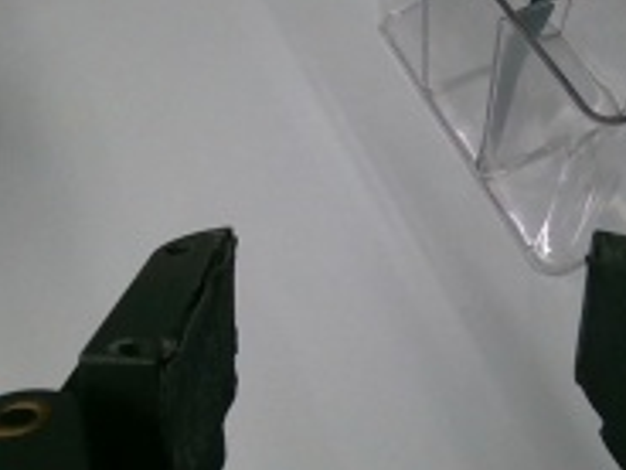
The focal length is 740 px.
<question>Judging from the image, how far is the holder located at (620, 8) from pixel (443, 175) in inches? Roughly is fine.</question>
<answer>3 inches or so.</answer>
<question>What's the camera's distance to the holder located at (620, 8) in inches? Roughly is fine.</question>
<answer>The holder located at (620, 8) sits about 8 inches away.</answer>
<question>What distance is pixel (460, 454) from the camera at in inches? Roughly is fine.</question>
<answer>I'd estimate 9 inches.</answer>
<question>What is the distance between the camera and pixel (491, 42) in inches? Roughly is fine.</question>
<answer>The depth is 8 inches.</answer>
